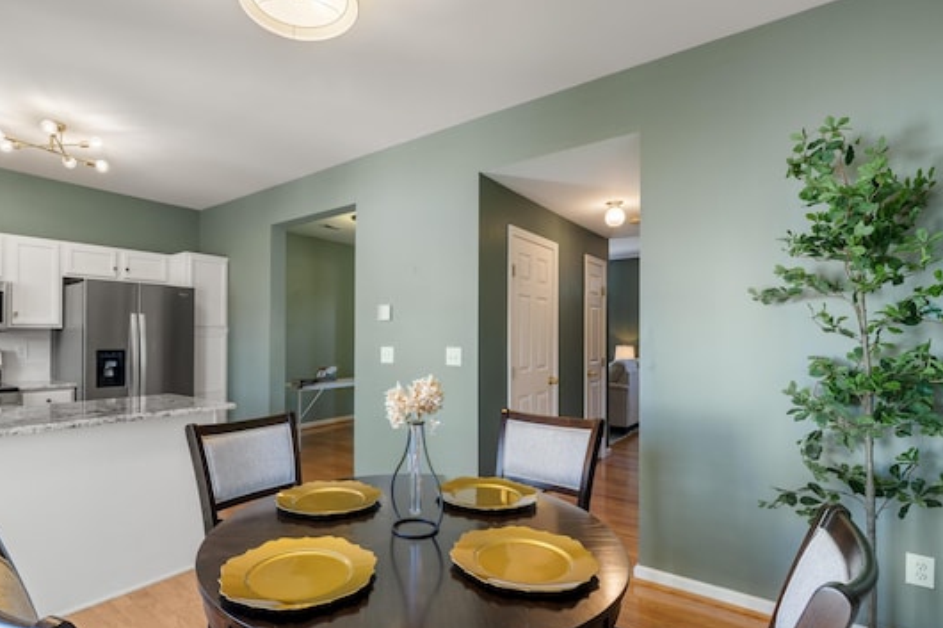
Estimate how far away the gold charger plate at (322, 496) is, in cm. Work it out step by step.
Edge pixels: (275, 501), (381, 497)
Actual size: about 32.2 cm
Size in pixels = sqrt((381 - 275)^2 + (501 - 497)^2) = 106 px
Focal length: about 510 px
Distance = focal length * actual size / size in pixels = 510 * 32.2 / 106 = 154.9 cm
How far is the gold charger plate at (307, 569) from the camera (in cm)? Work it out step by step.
Edge pixels: (218, 577), (375, 570)
Actual size: about 32.9 cm
Size in pixels = sqrt((375 - 218)^2 + (577 - 570)^2) = 157 px
Distance = focal length * actual size / size in pixels = 510 * 32.9 / 157 = 106.9 cm
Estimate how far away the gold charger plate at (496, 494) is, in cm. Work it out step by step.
Edge pixels: (441, 492), (538, 496)
Actual size: about 30.4 cm
Size in pixels = sqrt((538 - 441)^2 + (496 - 492)^2) = 97 px
Distance = focal length * actual size / size in pixels = 510 * 30.4 / 97 = 159.8 cm
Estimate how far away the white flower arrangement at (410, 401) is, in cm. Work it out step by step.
Edge pixels: (384, 408), (443, 393)
Actual size: about 16.7 cm
Size in pixels = sqrt((443 - 384)^2 + (408 - 393)^2) = 61 px
Distance = focal length * actual size / size in pixels = 510 * 16.7 / 61 = 139.6 cm
